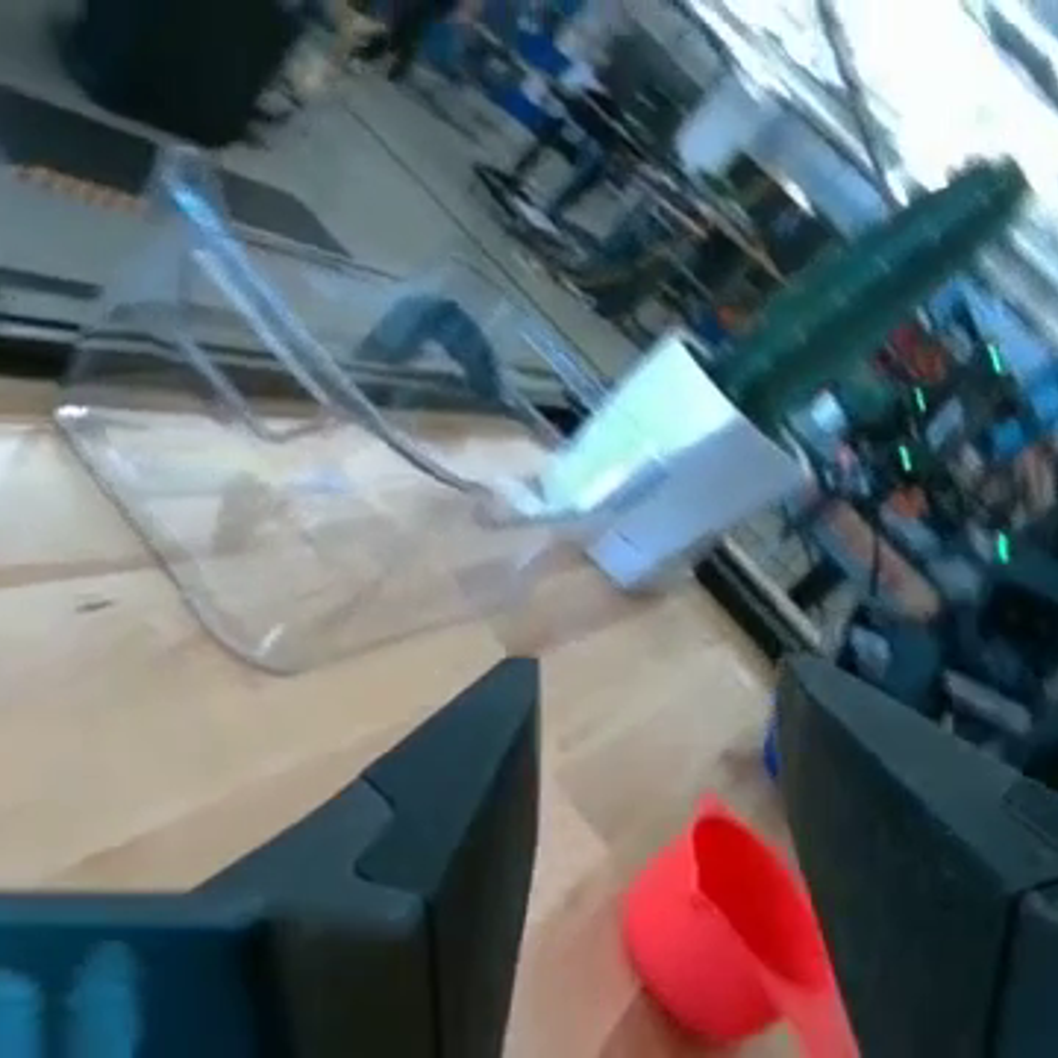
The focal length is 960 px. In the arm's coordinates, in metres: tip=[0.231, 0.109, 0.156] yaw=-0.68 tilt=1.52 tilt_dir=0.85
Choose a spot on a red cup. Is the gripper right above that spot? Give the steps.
Red cup: at (730, 956)
Spot straight below the gripper: below the picture
Offset right in the picture ≈ 0.170 m
Offset up in the picture ≈ 0.154 m
Picture right, in the arm's axes = (cos(yaw), sin(yaw)) = (cos(-0.68), sin(-0.68)) = (0.778, -0.629)
Picture up, in the arm's axes = (-sin(yaw), cos(yaw)) = (0.629, 0.778)
Move = offset right × picture right + offset up × picture up = 0.170 × (0.778, -0.629) + 0.154 × (0.629, 0.778) = (0.229, 0.013) m
Goal = tip + move = (0.231, 0.109) + (0.229, 0.013) = (0.460, 0.122) m
Distance to move = √(0.229² + 0.013²) = 0.229 m
Lined up (within 0.02 m)? 0.229 ≥ 0.02, so no
